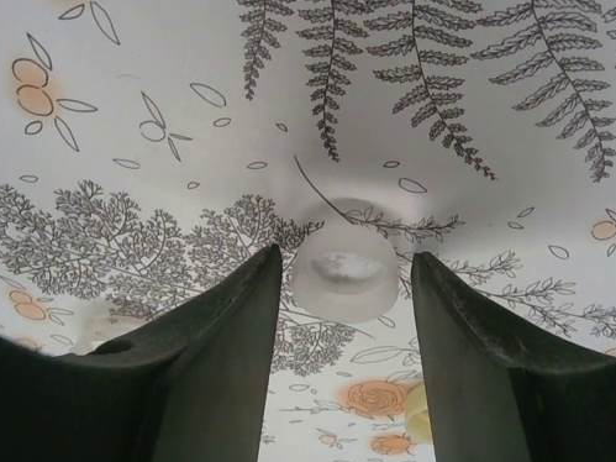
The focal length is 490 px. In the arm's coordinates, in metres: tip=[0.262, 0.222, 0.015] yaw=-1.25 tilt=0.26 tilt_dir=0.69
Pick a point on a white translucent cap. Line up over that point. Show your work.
White translucent cap: at (345, 269)
Spot straight below the gripper: (345, 252)
Gap right in the image ~ -0.001 m
Gap up in the image ~ -0.008 m
Image right, in the arm's axes = (cos(yaw), sin(yaw)) = (cos(-1.25), sin(-1.25)) = (0.315, -0.949)
Image up, in the arm's axes = (-sin(yaw), cos(yaw)) = (0.949, 0.315)
Move = gap right * image right + gap up * image up = -0.001 * (0.315, -0.949) + (-0.008) * (0.949, 0.315) = (-0.008, -0.002) m
Target = tip + move = (0.262, 0.222) + (-0.008, -0.002) = (0.254, 0.220) m
Distance to move = sqrt((-0.008)**2 + (-0.002)**2) = 0.008 m
Lined up before the move (within 0.02 m)? 0.008 < 0.02, so yes
